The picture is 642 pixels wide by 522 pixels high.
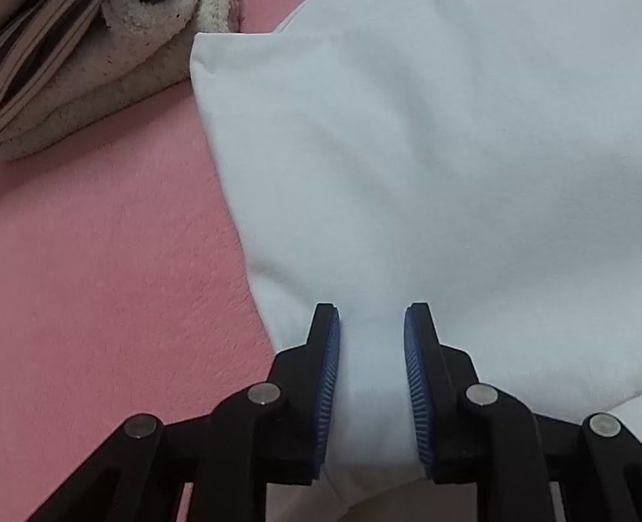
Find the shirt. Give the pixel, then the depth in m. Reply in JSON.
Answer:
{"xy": [499, 111], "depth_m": 0.131}

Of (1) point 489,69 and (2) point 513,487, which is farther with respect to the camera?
(1) point 489,69

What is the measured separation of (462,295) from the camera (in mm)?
127

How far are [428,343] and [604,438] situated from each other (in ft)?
0.17

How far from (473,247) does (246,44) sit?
5.99 inches

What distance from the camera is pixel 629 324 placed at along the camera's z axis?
0.11m

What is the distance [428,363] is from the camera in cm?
9.4

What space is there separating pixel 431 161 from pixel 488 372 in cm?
7.4

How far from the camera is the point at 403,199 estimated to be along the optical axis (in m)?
0.13

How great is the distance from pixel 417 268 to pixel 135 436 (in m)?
0.10

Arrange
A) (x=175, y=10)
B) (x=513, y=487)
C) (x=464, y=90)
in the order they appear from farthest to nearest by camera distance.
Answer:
(x=175, y=10) > (x=464, y=90) > (x=513, y=487)

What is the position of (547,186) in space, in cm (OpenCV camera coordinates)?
(7.7, -2.4, 12.2)

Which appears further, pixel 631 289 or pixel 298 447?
pixel 631 289

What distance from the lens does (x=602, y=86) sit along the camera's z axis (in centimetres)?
11.8

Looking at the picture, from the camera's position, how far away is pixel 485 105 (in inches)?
5.24

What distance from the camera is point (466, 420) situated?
7.5 centimetres

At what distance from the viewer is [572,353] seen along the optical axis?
4.42 inches

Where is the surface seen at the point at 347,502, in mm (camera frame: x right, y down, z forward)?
(7, 86, 126)

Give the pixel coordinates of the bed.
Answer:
(57, 297)
